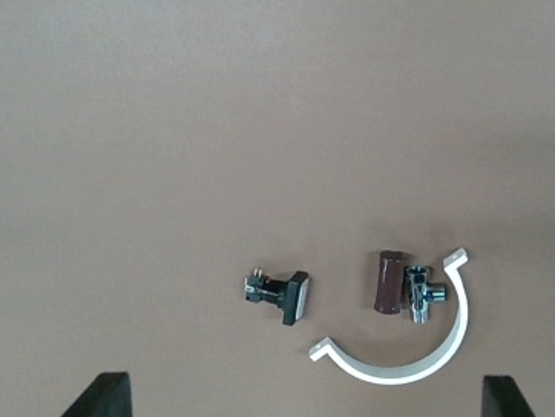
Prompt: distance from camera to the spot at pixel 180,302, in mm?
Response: 671 mm

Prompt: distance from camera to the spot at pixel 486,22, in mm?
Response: 552 mm

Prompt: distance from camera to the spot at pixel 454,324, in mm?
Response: 620 mm

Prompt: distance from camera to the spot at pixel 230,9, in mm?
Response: 587 mm

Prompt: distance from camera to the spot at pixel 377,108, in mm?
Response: 588 mm

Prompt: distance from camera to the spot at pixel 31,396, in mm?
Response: 726 mm

